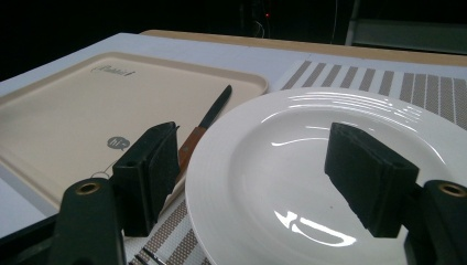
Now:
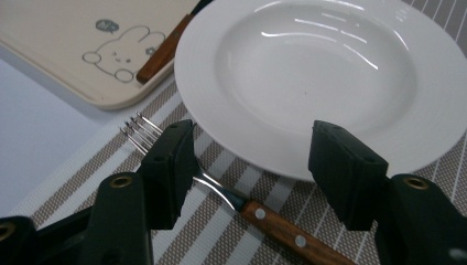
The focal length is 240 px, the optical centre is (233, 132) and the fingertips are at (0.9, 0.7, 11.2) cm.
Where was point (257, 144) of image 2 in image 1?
out of view
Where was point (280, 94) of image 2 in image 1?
[303, 211]
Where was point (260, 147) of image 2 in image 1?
out of view
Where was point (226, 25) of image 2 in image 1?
[236, 139]
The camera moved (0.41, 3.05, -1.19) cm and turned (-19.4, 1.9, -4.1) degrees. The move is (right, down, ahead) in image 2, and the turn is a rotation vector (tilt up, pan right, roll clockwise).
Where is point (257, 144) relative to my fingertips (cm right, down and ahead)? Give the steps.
In image 1: out of view, so can't triangulate
Depth ≈ 14.6 cm
Right of the camera = (x − centre x) × depth ÷ focal length = (257 − 233) × 14.6 ÷ 240 = 1.5 cm
Down from the camera = (y − centre y) × depth ÷ focal length = (144 − 132) × 14.6 ÷ 240 = 0.7 cm
From the fingertips = (right, down, depth) − fingertips = (1.5, 0.7, 14.6) − (0.9, 0.7, 11.2) = (0.6, 0.0, 3.4) cm
Between the fingers? no
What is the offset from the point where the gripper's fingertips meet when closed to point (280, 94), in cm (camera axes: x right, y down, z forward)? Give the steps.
In image 1: (303, 211)
Lens distortion: small
With the camera's turn undone = (303, 211) rotated by (19.4, -1.9, 4.1) degrees = (288, 131)
Parallax in y = 131 − 94 = 37 px
Pixels from centre = 131 − 132 = -1 px
Depth = (focal length × move down − pixels from centre × move ahead) ÷ parallax = (240 × 3.05 − (-1) × (-1.19)) ÷ 37 = (732 − 1.19) ÷ 37 = 730.81 ÷ 37 = 19.8 cm
Right of the camera = (x − centre x) × depth ÷ focal length = (280 − 233) × 19.8 ÷ 240 = 3.9 cm
Down from the camera = (y − centre y) × depth ÷ focal length = (94 − 132) × 19.8 ÷ 240 = -3.1 cm
From the fingertips = (right, down, depth) − fingertips = (3.9, -3.1, 19.8) − (0.9, 0.7, 11.2) = (3.0, -3.8, 8.6) cm
Between the fingers? no
